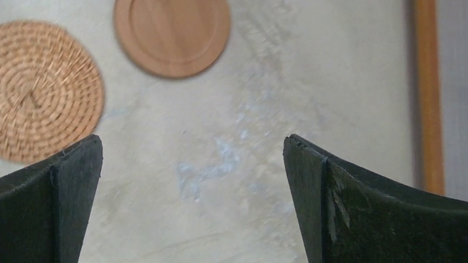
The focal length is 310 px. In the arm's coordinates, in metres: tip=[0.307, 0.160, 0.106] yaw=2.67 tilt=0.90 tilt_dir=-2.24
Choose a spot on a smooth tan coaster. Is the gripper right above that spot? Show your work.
Smooth tan coaster: pixel (172, 9)
Where the gripper would land: (163, 125)
Gap right in the picture ≈ 0.006 m
Gap up in the picture ≈ 0.089 m
Picture right, in the arm's axes = (cos(yaw), sin(yaw)) = (cos(2.67), sin(2.67)) = (-0.891, 0.454)
Picture up, in the arm's axes = (-sin(yaw), cos(yaw)) = (-0.454, -0.891)
Move = gap right × picture right + gap up × picture up = 0.006 × (-0.891, 0.454) + 0.089 × (-0.454, -0.891) = (-0.046, -0.077) m
Goal = tip + move = (0.307, 0.160) + (-0.046, -0.077) = (0.261, 0.083) m
Distance to move = √((-0.046)² + (-0.077)²) = 0.090 m
Lined up (within 0.02 m)? 0.090 ≥ 0.02, so no
